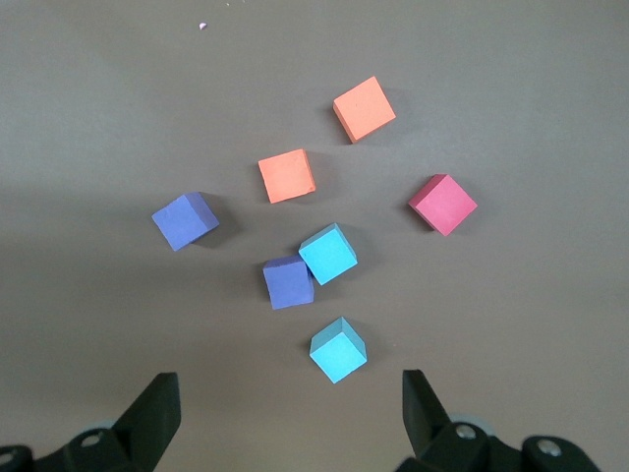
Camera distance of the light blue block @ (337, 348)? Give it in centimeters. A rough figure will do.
55 cm

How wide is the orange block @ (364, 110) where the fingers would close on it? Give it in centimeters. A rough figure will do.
6 cm

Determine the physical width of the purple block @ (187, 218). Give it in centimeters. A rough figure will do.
8 cm

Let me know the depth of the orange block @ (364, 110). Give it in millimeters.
485 mm

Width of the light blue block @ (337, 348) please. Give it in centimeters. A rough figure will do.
7 cm

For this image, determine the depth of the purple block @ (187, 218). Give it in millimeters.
521 mm

